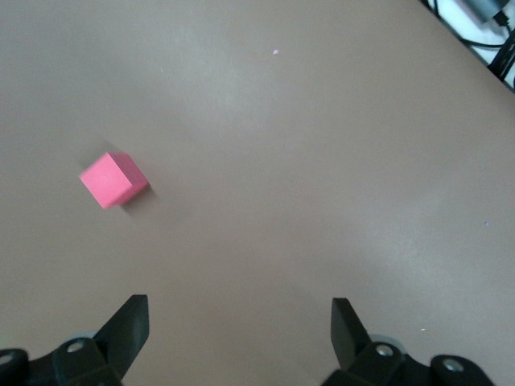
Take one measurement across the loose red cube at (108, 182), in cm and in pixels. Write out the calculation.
Actual size ≈ 7.8 cm
Opposite edges: (93, 195), (134, 163)
Size in pixels = √((134 − 93)² + (195 − 163)²) = 52 px
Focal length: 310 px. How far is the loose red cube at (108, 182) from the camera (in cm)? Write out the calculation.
Depth = focal length × actual size / size in pixels = 310 × 7.8 / 52 = 46.5 cm
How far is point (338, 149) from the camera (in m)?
0.487
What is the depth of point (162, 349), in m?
0.545
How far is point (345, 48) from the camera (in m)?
0.469
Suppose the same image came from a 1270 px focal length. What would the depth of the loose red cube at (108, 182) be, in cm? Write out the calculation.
Depth = focal length × actual size / size in pixels = 1270 × 7.8 / 52 = 190.5 cm
